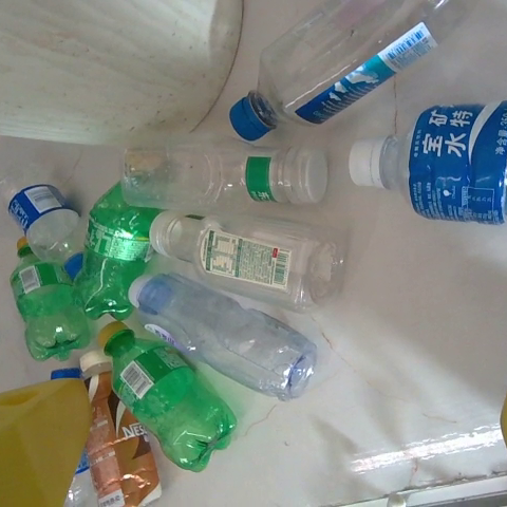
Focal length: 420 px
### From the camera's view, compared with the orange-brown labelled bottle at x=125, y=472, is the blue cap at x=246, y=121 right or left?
right

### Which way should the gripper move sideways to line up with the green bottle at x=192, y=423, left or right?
left

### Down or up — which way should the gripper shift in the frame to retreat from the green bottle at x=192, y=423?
up

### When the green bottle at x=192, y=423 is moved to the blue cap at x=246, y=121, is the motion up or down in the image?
up

